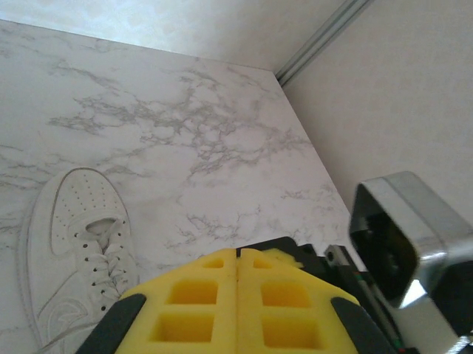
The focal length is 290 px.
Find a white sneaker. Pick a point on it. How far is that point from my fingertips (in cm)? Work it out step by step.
Where the fingertips would meet: pixel (238, 265), depth ≈ 9.5 cm
White sneaker: pixel (76, 259), depth ≈ 25.4 cm
Forward = object depth − fingertip depth = 25.4 − 9.5 = 15.9 cm
Right of the fingertips ≈ -14.2 cm
Down from the fingertips ≈ 4.5 cm
Distance = √(forward² + right² + down²) = √(15.9² + (-14.2)² + 4.5²) = 21.8 cm
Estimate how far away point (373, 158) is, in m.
0.671
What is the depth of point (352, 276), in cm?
15.2
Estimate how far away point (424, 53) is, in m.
0.574
